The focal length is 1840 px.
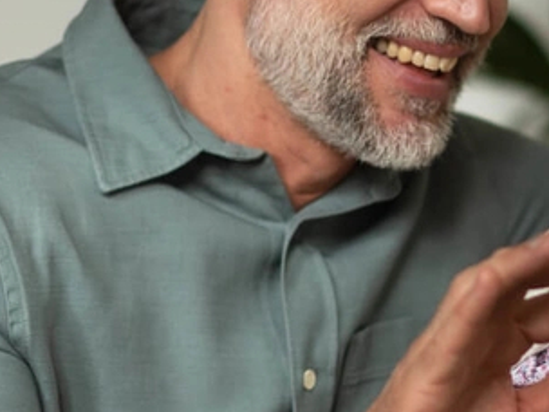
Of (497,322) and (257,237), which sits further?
(257,237)

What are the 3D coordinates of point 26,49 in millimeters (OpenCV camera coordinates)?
(-440, -282, 3401)

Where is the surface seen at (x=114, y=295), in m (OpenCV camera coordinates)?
(-0.14, 0.08, 1.68)

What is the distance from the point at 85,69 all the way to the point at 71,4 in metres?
1.63

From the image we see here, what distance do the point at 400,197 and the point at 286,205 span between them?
0.14 meters

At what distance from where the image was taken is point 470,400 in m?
1.31

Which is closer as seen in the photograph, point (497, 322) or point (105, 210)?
point (497, 322)

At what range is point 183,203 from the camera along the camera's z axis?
1715 millimetres

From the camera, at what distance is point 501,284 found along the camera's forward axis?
3.79ft

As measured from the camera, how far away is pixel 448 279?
185 centimetres

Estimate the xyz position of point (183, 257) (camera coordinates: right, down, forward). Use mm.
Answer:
(-81, 46, 1698)

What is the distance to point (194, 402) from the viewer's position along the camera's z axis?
1.70m

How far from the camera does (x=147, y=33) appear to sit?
204 cm

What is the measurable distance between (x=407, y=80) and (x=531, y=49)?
1094 millimetres

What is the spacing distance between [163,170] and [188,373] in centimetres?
18

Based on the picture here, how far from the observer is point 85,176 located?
67.0 inches

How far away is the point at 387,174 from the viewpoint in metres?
1.81

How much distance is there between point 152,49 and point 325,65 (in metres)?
0.38

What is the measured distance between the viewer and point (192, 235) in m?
1.70

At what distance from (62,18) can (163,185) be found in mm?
1732
